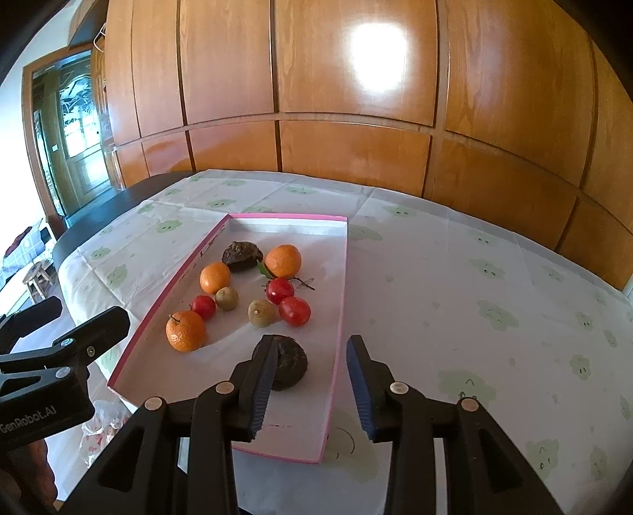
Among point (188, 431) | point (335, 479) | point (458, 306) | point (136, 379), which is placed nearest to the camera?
point (188, 431)

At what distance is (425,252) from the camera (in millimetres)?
332

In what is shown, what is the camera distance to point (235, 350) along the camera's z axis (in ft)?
0.700

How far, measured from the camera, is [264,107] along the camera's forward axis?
51.8cm

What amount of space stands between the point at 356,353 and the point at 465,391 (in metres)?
0.163

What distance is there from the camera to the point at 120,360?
0.532 feet

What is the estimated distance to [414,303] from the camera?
25.9 centimetres

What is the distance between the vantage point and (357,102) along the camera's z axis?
423 millimetres

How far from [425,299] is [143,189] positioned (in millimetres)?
877

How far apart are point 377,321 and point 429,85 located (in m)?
0.469

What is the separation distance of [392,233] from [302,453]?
0.329m

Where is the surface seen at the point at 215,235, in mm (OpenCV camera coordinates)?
(-140, -60, 333)

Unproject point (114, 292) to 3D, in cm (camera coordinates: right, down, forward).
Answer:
(-29.4, 2.4, 27.4)

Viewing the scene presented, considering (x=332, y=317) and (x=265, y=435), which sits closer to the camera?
(x=265, y=435)

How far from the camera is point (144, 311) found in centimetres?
24.9

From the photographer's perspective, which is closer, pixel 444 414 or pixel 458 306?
pixel 444 414

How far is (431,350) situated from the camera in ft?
0.699

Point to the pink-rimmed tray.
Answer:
(339, 317)
